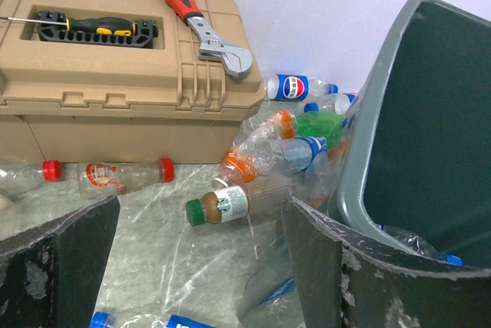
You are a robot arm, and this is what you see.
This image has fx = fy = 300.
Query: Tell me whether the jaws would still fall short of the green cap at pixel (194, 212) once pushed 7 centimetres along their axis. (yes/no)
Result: yes
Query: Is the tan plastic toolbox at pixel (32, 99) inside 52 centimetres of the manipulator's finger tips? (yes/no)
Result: yes
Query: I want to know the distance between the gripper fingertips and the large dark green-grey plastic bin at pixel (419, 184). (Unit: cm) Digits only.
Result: 40.9
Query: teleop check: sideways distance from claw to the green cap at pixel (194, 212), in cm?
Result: left by 2.1
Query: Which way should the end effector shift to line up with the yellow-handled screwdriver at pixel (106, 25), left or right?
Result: left
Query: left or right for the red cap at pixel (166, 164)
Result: left
